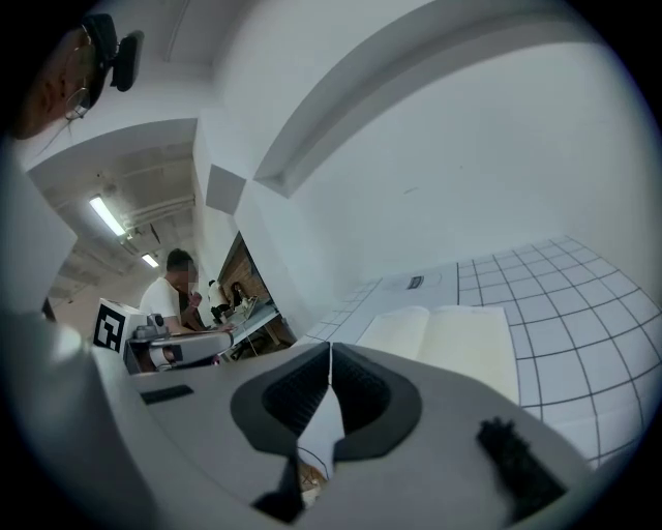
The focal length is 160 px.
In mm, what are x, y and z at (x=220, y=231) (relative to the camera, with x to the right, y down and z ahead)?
(-1236, -369, 1487)

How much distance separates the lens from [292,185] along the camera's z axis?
29.40 inches

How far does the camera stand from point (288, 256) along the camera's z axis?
74.7cm

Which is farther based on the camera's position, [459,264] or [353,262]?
[353,262]

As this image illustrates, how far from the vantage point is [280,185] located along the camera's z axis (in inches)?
30.98

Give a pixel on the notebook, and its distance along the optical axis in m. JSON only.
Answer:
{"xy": [455, 337], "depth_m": 0.202}

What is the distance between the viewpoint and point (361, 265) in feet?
2.255

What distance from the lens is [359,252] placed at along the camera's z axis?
665 mm

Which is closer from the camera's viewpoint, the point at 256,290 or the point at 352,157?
the point at 352,157

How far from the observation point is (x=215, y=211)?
1405 mm

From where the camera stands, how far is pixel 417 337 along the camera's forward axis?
0.255 m

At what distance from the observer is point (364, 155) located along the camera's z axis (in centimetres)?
48.1

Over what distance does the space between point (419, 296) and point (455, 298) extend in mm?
99

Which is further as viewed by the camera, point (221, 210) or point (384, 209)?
point (221, 210)

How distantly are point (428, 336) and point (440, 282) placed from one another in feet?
0.722

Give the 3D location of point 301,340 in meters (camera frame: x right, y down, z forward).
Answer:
(-0.095, 0.227, 0.440)

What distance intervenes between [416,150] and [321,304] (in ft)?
2.545

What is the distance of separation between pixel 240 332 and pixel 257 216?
74.1 centimetres
